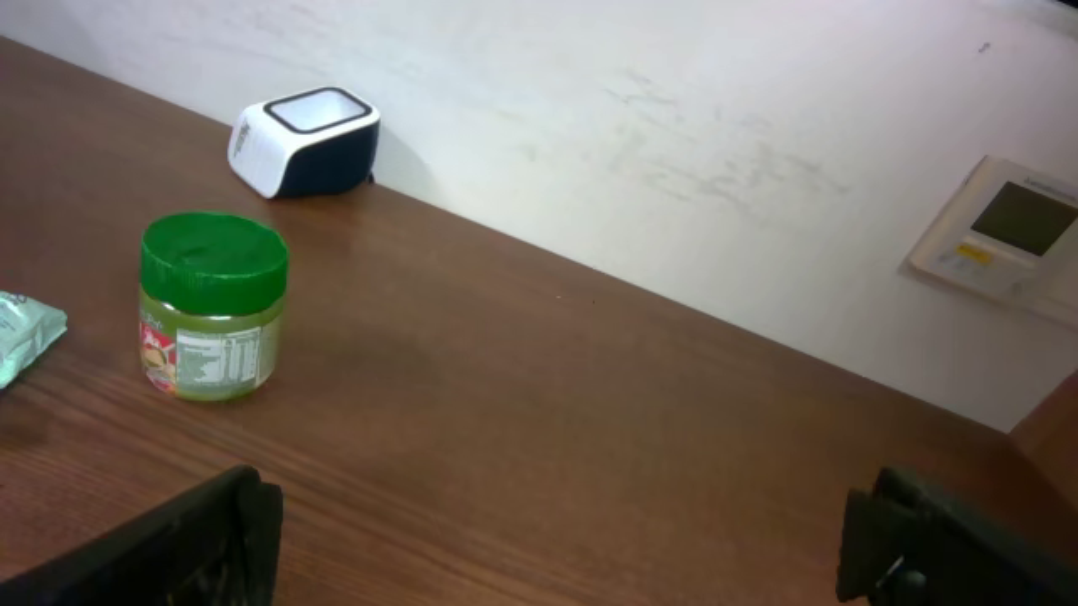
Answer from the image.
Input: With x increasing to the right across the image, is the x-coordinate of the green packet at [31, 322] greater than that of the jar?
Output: no
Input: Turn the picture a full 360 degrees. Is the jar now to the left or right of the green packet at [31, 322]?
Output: right
